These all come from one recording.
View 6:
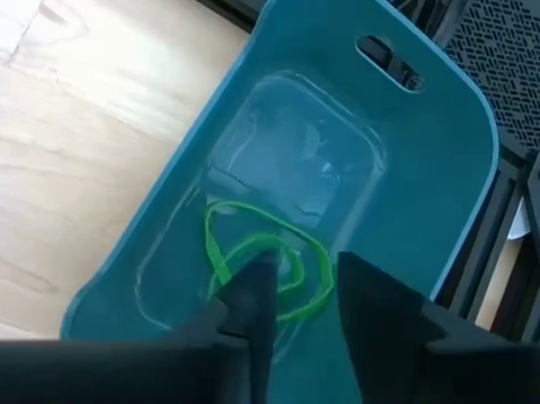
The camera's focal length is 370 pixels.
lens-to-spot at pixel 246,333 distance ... 0.060m
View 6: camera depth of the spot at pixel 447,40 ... 0.156m
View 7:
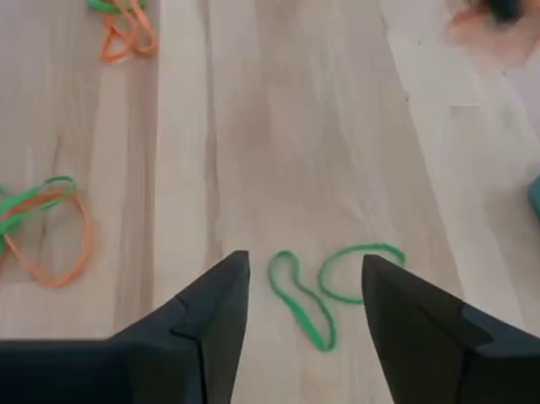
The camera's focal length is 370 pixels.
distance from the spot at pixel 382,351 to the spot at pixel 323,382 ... 0.170m
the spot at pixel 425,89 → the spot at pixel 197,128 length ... 0.234m
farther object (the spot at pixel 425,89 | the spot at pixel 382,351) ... The spot at pixel 425,89
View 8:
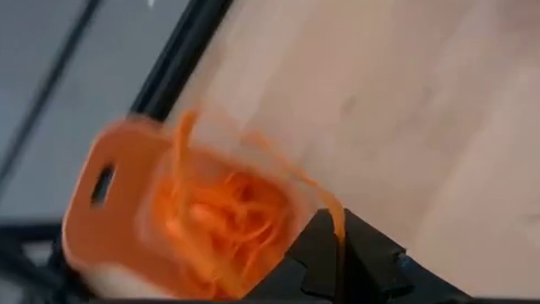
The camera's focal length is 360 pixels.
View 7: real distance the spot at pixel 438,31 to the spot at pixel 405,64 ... 0.077m
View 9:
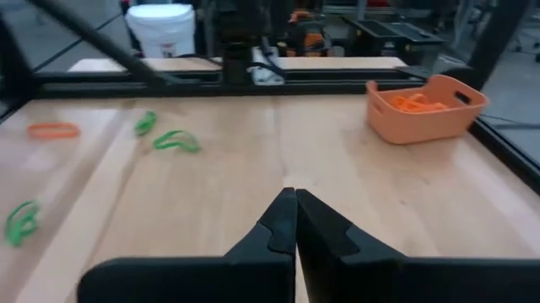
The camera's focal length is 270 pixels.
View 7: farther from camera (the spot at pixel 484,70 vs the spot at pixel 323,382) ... The spot at pixel 484,70
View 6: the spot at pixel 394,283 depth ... 0.084m
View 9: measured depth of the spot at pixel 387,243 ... 0.268m
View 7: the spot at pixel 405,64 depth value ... 0.375m
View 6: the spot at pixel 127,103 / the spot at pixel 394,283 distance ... 0.129m
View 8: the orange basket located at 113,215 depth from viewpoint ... 0.265m
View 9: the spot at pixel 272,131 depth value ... 0.411m
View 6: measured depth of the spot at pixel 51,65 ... 0.147m
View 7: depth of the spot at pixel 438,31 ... 0.407m
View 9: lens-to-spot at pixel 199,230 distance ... 0.275m
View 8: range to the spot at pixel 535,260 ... 0.197m
